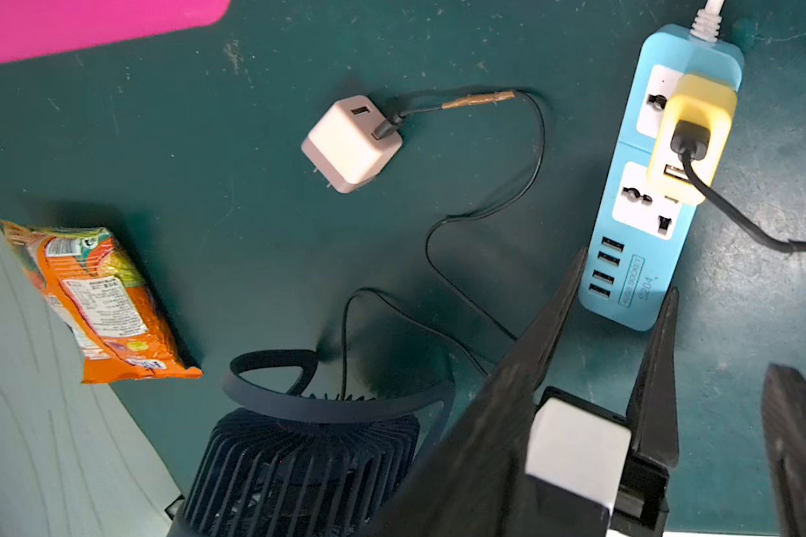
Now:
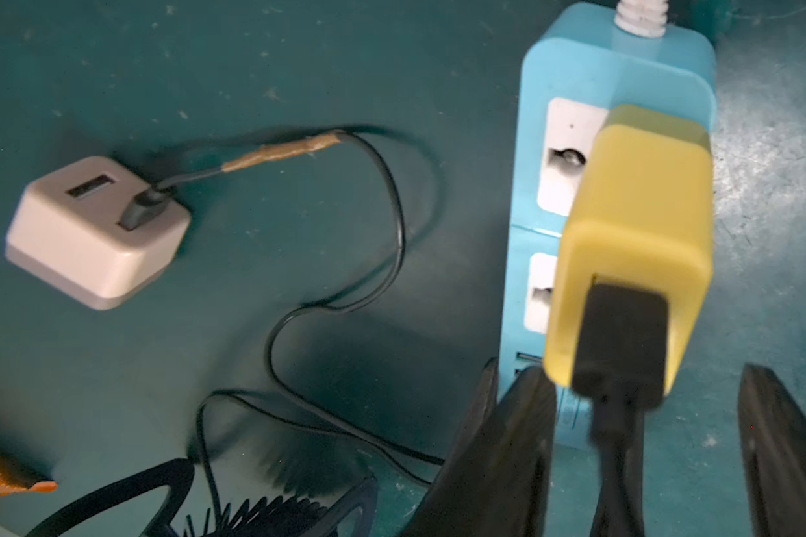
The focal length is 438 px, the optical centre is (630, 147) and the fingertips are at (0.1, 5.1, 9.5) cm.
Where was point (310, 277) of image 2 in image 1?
[462, 195]
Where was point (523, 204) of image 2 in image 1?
[627, 129]
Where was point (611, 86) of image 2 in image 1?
[687, 60]
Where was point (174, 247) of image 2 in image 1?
[389, 159]
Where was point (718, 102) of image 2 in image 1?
[744, 89]
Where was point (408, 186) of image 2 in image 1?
[549, 127]
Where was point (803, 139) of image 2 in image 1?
[794, 116]
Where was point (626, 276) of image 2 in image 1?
[692, 119]
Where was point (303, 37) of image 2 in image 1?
[509, 32]
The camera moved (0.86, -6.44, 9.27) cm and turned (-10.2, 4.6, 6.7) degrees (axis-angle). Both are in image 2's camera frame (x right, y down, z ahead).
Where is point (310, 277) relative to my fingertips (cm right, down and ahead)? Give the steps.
In image 1: (462, 195)
Lens distortion: small
Corrected for the turn = (462, 195) rotated by (10.2, -4.6, -6.7) degrees = (424, 139)
Shift in y = 139 − 277 = -138 px
Pixels from centre = 139 − 147 = -8 px
Depth = (focal length × move down − pixels from centre × move ahead) ÷ shift = (438 × (-6.44) − (-8) × 9.27) ÷ (-138) = (-2820.72 − (-74.16)) ÷ (-138) = -2746.56 ÷ (-138) = 19.9 cm
Right of the camera ≈ -14.6 cm
Down from the camera ≈ 5.5 cm
From the fingertips = (right, down, depth) − fingertips = (-14.6, 5.5, 19.9) − (0.1, 5.1, 9.5) = (-14.7, 0.4, 10.4) cm
Between the fingers? no
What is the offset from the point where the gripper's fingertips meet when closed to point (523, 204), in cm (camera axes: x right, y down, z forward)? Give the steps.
In image 1: (627, 129)
Lens distortion: small
Corrected for the turn = (627, 129) rotated by (10.2, -4.6, -6.7) degrees = (584, 52)
Shift in y = 52 − 204 = -152 px
Pixels from centre = 52 − 147 = -95 px
Depth = (focal length × move down − pixels from centre × move ahead) ÷ shift = (438 × (-6.44) − (-95) × 9.27) ÷ (-152) = (-2820.72 − (-880.65)) ÷ (-152) = -1940.07 ÷ (-152) = 12.8 cm
Right of the camera = (x − centre x) × depth ÷ focal length = (523 − 630) × 12.8 ÷ 438 = -3.1 cm
Down from the camera = (y − centre y) × depth ÷ focal length = (204 − 147) × 12.8 ÷ 438 = 1.7 cm
From the fingertips = (right, down, depth) − fingertips = (-3.1, 1.7, 12.8) − (0.1, 5.1, 9.5) = (-3.2, -3.4, 3.3) cm
Between the fingers? no
